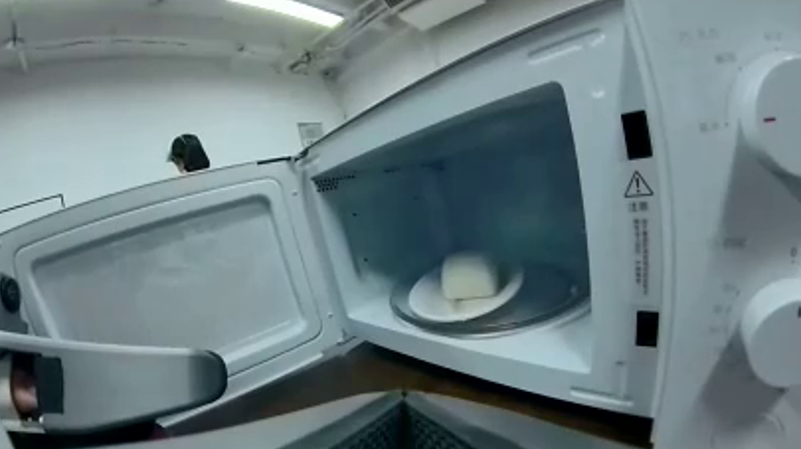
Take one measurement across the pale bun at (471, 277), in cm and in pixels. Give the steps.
Real size: about 5.9 cm
Opposite edges: (442, 277), (497, 277)
Apparent size = 497 - 442 = 55 px
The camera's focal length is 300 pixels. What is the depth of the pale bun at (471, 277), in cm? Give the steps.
Distance from the camera = focal length * real size / apparent size = 300 * 5.9 / 55 = 32.2 cm
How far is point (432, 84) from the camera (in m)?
0.191
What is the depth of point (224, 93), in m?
3.097
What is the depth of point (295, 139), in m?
3.855
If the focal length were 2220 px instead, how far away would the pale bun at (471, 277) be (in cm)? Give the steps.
Distance from the camera = focal length * real size / apparent size = 2220 * 5.9 / 55 = 238.1 cm
